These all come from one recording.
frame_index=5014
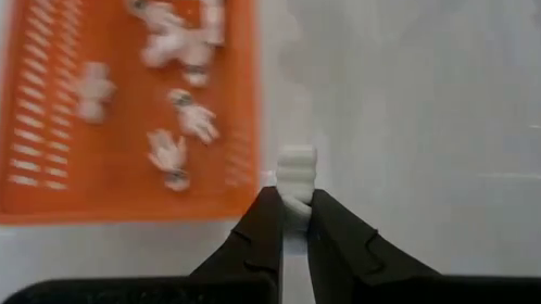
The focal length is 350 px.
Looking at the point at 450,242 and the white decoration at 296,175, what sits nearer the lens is the white decoration at 296,175.
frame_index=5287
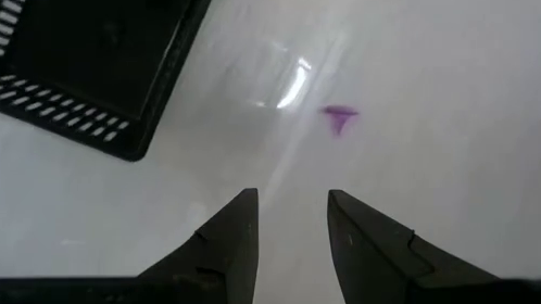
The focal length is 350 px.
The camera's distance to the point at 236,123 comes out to 10 in.
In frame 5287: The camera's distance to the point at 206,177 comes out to 10 in.
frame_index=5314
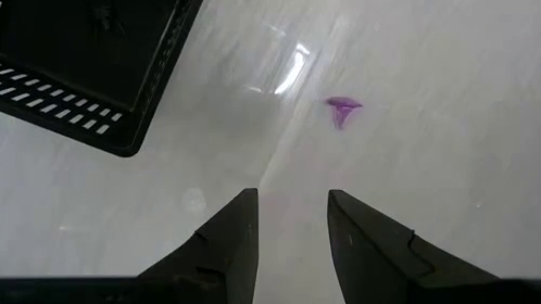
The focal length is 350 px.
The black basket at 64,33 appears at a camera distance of 8 in.
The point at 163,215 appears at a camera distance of 9 in.
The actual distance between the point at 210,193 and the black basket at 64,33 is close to 5 in.
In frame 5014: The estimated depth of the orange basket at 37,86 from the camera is 7 in.
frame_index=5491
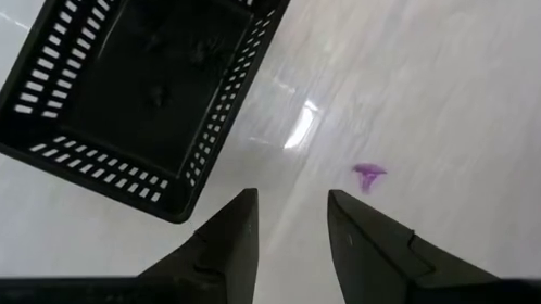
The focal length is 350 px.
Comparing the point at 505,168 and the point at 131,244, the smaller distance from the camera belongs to the point at 131,244.
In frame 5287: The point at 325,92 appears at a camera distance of 10 in.
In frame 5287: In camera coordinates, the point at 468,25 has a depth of 10 in.
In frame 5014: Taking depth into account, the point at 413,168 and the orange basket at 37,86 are 9 in apart.
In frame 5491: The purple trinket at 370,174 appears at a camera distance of 11 in.
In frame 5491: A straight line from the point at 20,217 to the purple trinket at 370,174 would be 10 in long.
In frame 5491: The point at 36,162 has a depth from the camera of 7 in.
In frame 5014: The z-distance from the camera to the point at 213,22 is 8 in.
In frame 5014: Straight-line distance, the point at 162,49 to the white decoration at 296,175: 5 in.
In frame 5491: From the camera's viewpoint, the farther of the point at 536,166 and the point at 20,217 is the point at 536,166.
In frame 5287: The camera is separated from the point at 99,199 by 9 in.
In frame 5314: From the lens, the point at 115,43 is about 8 in away.
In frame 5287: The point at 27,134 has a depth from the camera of 9 in.
